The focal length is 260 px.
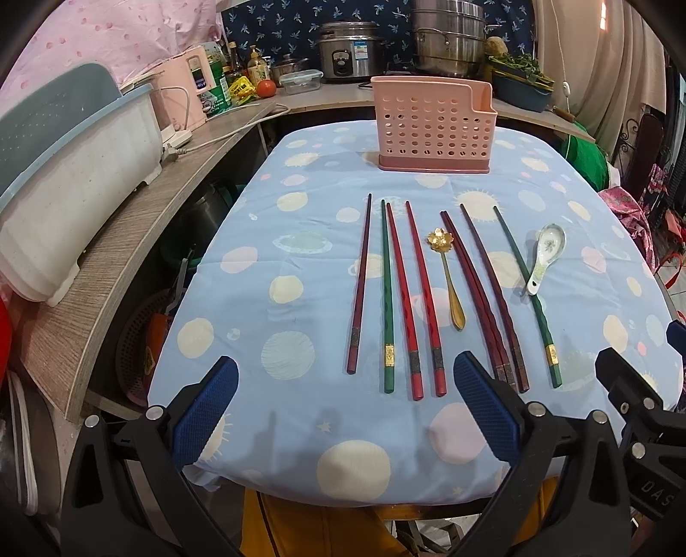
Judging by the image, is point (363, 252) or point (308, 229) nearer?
point (363, 252)

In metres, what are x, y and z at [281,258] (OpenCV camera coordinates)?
(-0.070, -0.022, 0.291)

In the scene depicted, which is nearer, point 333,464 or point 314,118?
point 333,464

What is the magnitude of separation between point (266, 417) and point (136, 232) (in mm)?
284

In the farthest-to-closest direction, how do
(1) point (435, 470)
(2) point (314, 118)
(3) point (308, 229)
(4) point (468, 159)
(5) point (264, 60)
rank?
(5) point (264, 60) > (2) point (314, 118) > (4) point (468, 159) > (3) point (308, 229) > (1) point (435, 470)

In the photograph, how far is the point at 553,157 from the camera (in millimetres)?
406

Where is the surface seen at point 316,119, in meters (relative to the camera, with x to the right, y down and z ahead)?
(-0.078, -0.448, 0.646)

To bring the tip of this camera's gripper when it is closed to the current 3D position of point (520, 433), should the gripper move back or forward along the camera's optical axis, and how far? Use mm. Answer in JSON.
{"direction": "back", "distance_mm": 74}

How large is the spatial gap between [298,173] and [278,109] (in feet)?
1.23

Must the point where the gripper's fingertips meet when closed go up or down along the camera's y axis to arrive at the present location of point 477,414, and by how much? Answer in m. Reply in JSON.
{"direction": "down", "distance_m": 0.019}

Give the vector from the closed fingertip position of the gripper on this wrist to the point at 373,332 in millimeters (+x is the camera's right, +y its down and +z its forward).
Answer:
(25, 12, 92)

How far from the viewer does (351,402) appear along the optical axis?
0.612 ft

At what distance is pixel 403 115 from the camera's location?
314 millimetres

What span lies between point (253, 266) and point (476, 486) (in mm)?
304

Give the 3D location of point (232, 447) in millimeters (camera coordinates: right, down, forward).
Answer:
(-90, 138, 167)

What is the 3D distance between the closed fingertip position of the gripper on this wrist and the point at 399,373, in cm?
8.9

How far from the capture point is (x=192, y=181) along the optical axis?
0.33 m

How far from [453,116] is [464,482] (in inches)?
16.36

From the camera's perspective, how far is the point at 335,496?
142mm

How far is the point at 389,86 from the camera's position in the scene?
0.28m

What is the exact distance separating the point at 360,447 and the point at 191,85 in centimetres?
85.1

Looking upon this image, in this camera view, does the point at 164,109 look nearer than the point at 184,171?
No

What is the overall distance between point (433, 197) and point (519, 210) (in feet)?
0.41

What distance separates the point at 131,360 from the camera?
17.51 inches

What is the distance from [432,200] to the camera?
1.071 feet

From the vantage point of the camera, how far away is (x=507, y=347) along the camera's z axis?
192 millimetres

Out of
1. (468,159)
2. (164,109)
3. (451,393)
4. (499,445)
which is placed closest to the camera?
(499,445)
